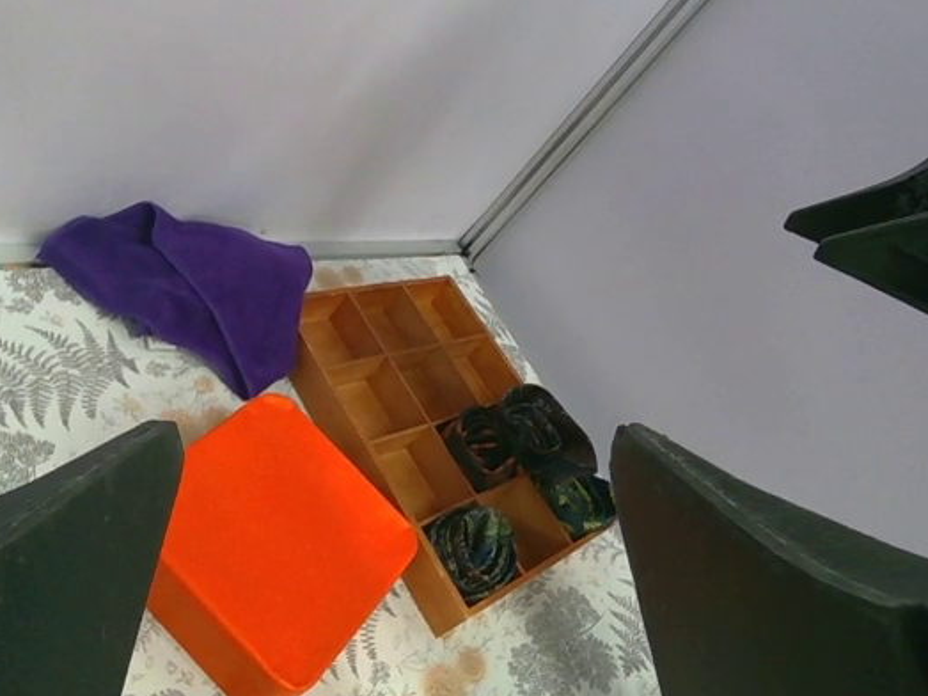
From the hand's current position, the orange box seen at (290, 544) is to the left.
Counting only the direction the gripper points, the orange box is ahead of the jaw tips by 16 cm.
